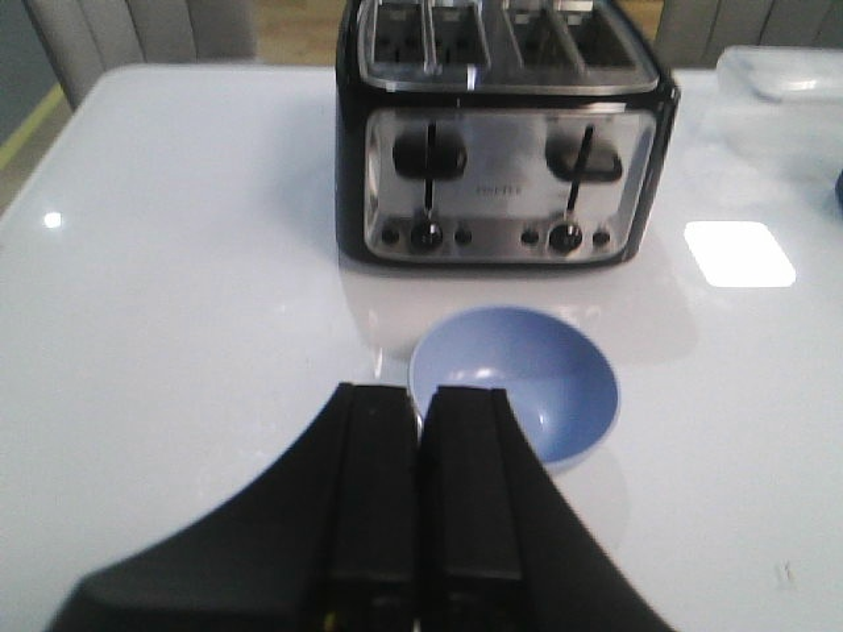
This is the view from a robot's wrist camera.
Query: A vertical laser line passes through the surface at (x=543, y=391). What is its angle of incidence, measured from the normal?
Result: 28°.
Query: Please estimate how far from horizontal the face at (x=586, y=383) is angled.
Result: 62°.
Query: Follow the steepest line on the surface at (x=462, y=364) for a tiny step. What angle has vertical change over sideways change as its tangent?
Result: 58°.
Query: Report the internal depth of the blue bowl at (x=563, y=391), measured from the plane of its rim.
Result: 4.6 cm.
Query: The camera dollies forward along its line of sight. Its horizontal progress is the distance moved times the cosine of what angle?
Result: 46°.
